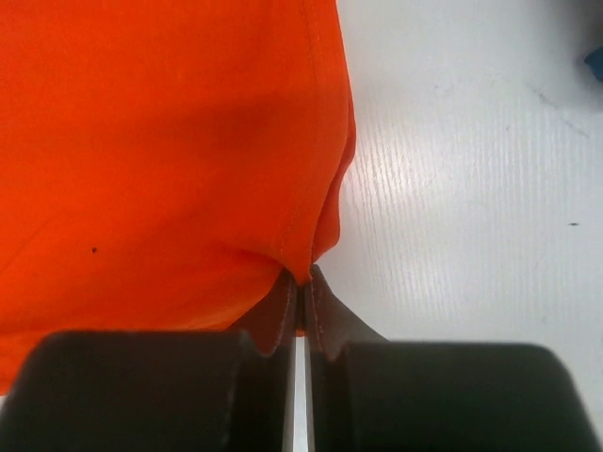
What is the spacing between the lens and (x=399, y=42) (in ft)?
0.638

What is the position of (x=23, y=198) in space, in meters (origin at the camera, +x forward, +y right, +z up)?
(0.212, -0.163, 0.019)

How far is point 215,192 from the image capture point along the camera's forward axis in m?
0.210

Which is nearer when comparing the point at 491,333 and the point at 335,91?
the point at 335,91

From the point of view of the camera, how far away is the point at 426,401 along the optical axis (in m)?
0.030

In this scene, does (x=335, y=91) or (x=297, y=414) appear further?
(x=297, y=414)

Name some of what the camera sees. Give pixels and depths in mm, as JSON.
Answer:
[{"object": "hem", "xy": [316, 227], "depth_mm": 211}]

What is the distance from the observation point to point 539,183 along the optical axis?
20.5 cm

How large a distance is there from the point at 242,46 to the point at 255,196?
79 millimetres

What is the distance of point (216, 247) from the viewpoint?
21.3cm

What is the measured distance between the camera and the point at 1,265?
0.220m

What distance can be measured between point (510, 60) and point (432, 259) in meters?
0.115

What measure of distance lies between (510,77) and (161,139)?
0.193 meters

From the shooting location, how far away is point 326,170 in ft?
0.664

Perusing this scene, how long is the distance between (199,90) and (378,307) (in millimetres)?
160

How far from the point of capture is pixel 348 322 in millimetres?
88

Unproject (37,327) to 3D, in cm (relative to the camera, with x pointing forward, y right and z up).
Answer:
(22.7, -16.5, -6.0)

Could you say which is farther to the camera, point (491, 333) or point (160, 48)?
point (491, 333)
